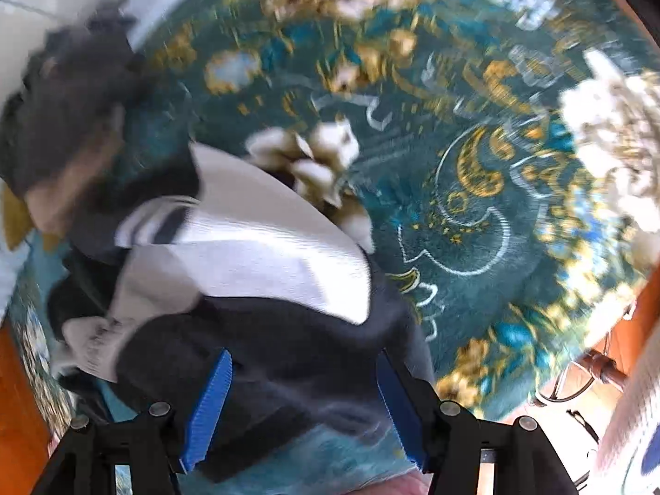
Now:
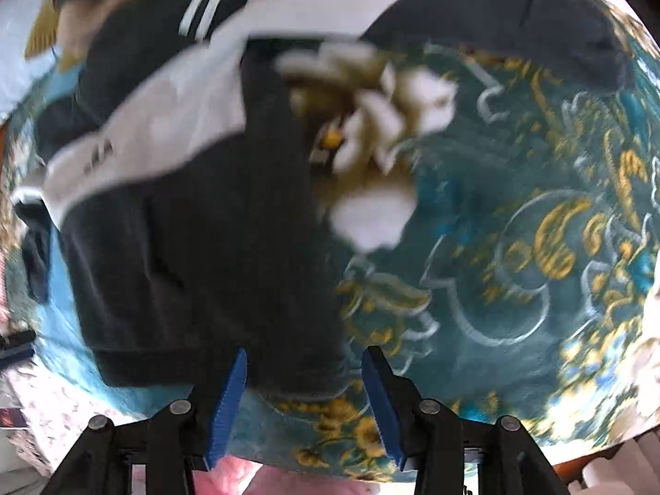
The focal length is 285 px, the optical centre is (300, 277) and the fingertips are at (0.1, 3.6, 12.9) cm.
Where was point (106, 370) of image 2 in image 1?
[208, 472]
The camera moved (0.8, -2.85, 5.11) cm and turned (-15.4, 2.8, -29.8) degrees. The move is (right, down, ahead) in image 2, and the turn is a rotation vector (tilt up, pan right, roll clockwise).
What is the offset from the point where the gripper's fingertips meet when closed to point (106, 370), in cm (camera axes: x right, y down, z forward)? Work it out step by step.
Match in image 1: (208, 472)
Lens distortion: too large to triangulate
Depth ~ 22.0 cm
Right of the camera ~ -19.0 cm
Down from the camera ~ 9.1 cm
From the fingertips = (right, down, depth) - fingertips = (-19.0, 9.1, 22.0) - (0.1, 3.6, 12.9) = (-19.1, 5.5, 9.1) cm
Would the fingertips close on that exact spot? no
